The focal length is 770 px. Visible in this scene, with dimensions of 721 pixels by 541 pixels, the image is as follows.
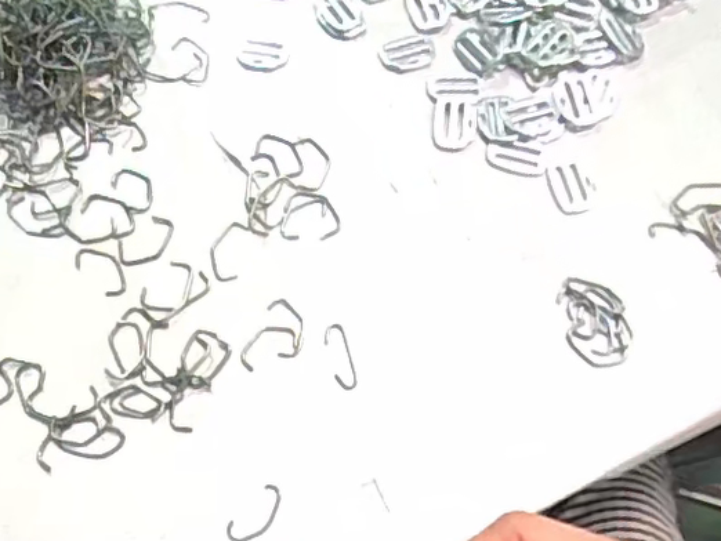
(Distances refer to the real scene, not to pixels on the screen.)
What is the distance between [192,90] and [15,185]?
117 mm

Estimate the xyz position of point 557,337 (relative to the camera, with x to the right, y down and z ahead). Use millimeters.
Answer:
(104, 35, 405)

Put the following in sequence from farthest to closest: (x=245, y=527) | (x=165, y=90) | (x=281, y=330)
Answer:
(x=165, y=90)
(x=281, y=330)
(x=245, y=527)

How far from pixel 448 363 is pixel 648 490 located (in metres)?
0.264

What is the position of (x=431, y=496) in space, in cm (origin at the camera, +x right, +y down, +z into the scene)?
(3.5, 11.0, 37.5)

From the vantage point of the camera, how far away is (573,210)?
436mm

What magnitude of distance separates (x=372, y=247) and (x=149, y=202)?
13.0 centimetres

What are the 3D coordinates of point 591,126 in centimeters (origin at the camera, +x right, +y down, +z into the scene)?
(13.6, -8.5, 45.3)

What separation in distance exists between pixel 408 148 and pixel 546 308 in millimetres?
122

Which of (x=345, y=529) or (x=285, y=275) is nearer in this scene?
(x=345, y=529)

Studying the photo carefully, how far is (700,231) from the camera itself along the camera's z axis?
0.428 metres

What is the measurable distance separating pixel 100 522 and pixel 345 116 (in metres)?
0.259

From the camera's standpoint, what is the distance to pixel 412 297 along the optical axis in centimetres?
41.7

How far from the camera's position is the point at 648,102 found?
459 mm

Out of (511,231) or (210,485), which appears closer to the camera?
(210,485)

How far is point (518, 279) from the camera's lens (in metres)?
0.421

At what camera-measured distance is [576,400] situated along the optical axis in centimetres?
38.8

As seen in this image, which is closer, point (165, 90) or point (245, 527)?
point (245, 527)

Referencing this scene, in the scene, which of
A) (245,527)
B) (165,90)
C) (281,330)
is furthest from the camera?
(165,90)

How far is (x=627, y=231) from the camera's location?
430 mm

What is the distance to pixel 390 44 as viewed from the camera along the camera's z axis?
0.480 m

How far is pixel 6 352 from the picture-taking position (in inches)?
16.00

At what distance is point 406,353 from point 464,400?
38mm
